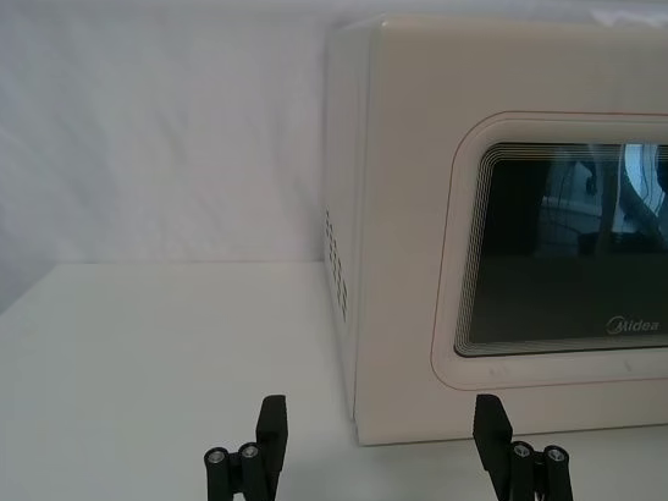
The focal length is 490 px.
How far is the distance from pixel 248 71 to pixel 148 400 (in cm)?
31.3

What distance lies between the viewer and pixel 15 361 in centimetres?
39.0

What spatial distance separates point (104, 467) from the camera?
302 millimetres

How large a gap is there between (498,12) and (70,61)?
0.422 m

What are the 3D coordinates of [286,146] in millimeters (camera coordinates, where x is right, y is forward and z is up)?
(-50, 510, 110)

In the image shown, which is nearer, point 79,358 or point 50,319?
point 79,358

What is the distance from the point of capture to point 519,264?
257mm

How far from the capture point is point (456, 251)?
0.248 metres

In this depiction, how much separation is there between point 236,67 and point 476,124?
12.84 inches

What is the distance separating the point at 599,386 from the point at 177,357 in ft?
1.020

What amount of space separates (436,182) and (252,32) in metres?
0.319

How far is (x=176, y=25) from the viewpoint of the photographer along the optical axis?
45.5cm

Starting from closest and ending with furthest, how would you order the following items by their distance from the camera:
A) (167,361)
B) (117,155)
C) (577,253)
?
1. (577,253)
2. (167,361)
3. (117,155)

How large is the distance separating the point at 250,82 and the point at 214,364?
273mm

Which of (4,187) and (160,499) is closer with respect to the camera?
(160,499)

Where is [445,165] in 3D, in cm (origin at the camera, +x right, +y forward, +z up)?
(5.2, 22.6, 4.0)

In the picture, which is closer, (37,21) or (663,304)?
(663,304)

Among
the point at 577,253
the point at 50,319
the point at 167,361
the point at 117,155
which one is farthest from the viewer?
the point at 117,155

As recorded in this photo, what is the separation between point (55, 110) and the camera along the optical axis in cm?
48.1

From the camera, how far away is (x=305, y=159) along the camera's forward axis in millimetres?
518

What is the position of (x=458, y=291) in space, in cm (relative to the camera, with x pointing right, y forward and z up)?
(6.7, 25.8, -2.2)

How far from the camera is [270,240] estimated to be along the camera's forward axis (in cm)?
55.3

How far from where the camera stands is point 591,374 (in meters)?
0.290
